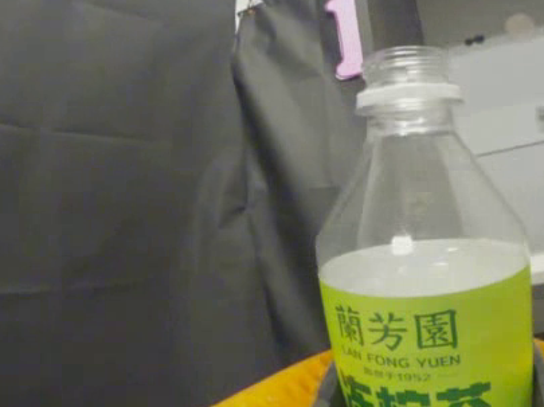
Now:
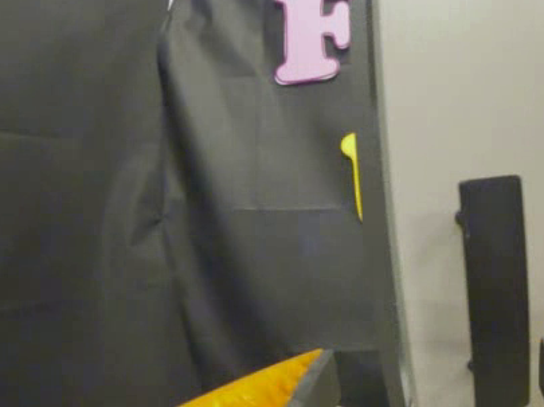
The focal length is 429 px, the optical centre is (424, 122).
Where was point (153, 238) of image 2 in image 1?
[239, 223]
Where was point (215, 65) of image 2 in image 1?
[282, 72]
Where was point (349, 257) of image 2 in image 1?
hidden
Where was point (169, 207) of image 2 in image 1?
[253, 196]
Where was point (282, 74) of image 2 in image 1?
[341, 71]
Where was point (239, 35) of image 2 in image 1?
[300, 45]
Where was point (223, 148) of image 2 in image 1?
[297, 139]
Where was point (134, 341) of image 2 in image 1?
[220, 316]
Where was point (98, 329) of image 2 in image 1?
[184, 304]
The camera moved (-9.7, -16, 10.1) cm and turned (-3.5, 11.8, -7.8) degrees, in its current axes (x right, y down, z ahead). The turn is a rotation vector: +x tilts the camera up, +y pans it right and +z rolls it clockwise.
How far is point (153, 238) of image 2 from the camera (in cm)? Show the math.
Same point in image 1: (239, 223)
Lens distortion: too large to triangulate
Estimated depth ≈ 89.0 cm
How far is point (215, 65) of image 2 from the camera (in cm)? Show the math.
Same point in image 1: (282, 72)
Lens distortion: too large to triangulate
Estimated depth ≈ 110.1 cm
